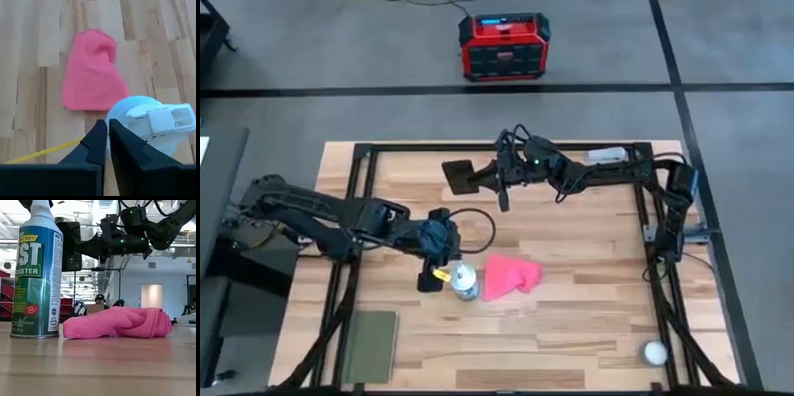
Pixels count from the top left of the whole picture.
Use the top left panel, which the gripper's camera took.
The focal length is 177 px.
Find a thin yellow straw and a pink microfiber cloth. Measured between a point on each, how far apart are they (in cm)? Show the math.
Thin yellow straw: pixel (42, 152), depth ~ 29.6 cm
Pink microfiber cloth: pixel (91, 76), depth ~ 29.9 cm
Offset in the image plane ~ 15.3 cm
Depth offset = 29.9 - 29.6 = 0.3 cm
Distance = sqrt(offset in the image plane**2 + depth offset**2) = sqrt(15.3**2 + 0.3**2) = 15.3 cm
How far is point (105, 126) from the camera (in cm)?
9.4
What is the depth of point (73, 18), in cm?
37.1
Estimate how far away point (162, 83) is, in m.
0.325
